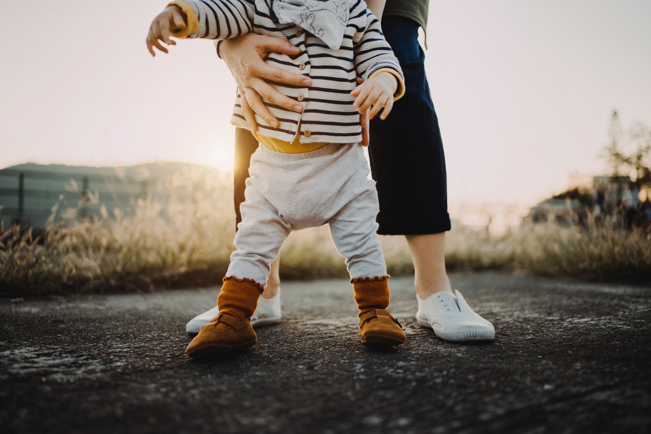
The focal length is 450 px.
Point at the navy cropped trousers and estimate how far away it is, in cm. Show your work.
Pixel: (394, 148)
Edges: (378, 232), (417, 25)
Span in the image = √((417 - 378)² + (232 - 25)²) = 211 px
Real span ≈ 41.0 cm
Depth = focal length × real span / span in the image = 450 × 41.0 / 211 = 87.4 cm
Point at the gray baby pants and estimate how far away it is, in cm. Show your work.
Pixel: (308, 207)
Edges: (240, 222), (377, 196)
Span in the image = √((377 - 240)² + (222 - 196)²) = 139 px
Real span ≈ 22.6 cm
Depth = focal length × real span / span in the image = 450 × 22.6 / 139 = 73.2 cm
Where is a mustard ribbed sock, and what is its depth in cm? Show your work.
Pixel: (239, 297)
Edges: (219, 310), (260, 284)
Span in the image = √((260 - 219)² + (310 - 284)²) = 49 px
Real span ≈ 7.3 cm
Depth = focal length × real span / span in the image = 450 × 7.3 / 49 = 67.0 cm
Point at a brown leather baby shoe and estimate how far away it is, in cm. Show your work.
Pixel: (222, 336)
Edges: (185, 348), (252, 328)
Span in the image = √((252 - 185)² + (348 - 328)²) = 70 px
Real span ≈ 9.8 cm
Depth = focal length × real span / span in the image = 450 × 9.8 / 70 = 63.0 cm
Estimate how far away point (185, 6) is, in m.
0.665
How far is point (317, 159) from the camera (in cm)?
73.7
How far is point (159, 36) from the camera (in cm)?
66.5
